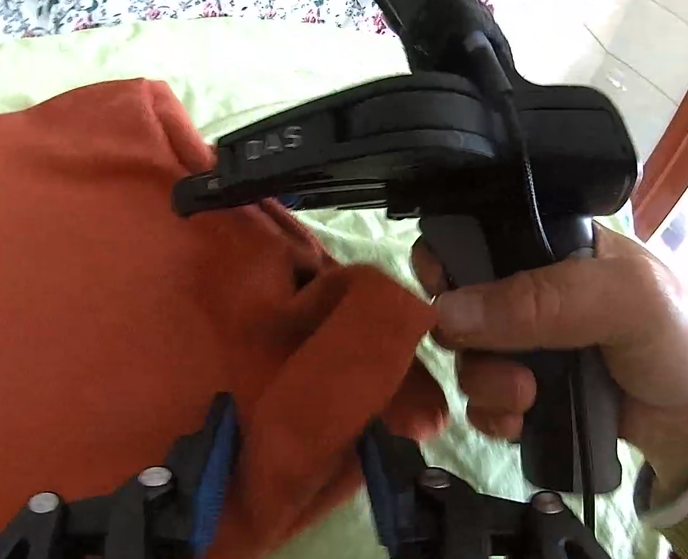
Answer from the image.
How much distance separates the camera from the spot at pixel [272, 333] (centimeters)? That's 14.8 centimeters.
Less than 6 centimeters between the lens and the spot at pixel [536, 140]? No.
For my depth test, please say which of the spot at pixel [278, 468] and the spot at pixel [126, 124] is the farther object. Looks like the spot at pixel [126, 124].
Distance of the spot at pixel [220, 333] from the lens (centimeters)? 14.7 centimeters from the camera.
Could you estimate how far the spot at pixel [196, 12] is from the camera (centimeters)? Roughly 33.2 centimeters.
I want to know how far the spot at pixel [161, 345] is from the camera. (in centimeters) I'd say 13.7 centimeters.
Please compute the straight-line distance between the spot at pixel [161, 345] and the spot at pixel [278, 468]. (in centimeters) approx 6.9 centimeters
